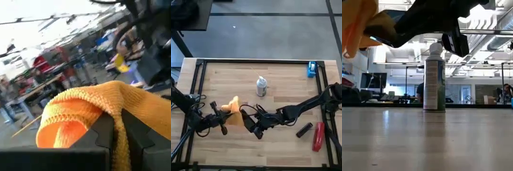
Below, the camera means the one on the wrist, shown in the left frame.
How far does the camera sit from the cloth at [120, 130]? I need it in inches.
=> 3
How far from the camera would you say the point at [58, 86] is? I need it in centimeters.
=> 420
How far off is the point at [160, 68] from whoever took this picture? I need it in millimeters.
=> 188
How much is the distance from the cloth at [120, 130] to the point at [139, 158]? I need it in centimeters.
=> 2
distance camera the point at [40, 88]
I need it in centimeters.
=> 348
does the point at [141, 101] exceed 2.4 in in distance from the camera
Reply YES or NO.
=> YES
